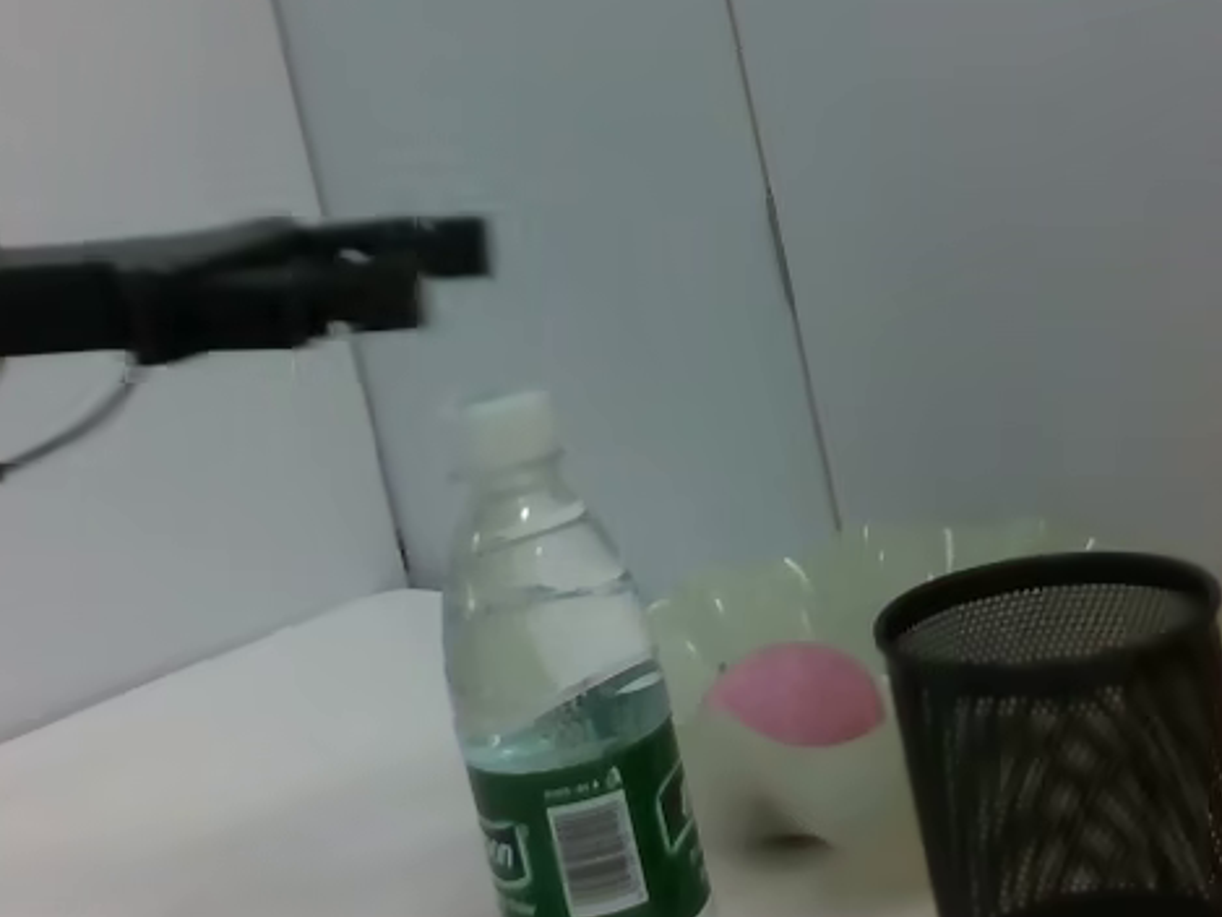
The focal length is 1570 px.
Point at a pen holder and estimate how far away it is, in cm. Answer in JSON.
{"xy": [1064, 759], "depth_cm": 35.8}
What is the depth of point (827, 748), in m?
0.468
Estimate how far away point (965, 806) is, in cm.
37.2
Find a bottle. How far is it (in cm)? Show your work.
Position in the image: (556, 720)
Endpoints: (454, 715), (660, 669)
Apparent size = sqrt((660 - 454)^2 + (715 - 669)^2) = 211 px
Actual size: about 5.7 cm
Depth = focal length * actual size / apparent size = 1570 * 5.7 / 211 = 42.4 cm
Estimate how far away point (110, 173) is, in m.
0.926
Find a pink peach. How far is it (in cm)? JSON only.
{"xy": [798, 694], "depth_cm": 51.4}
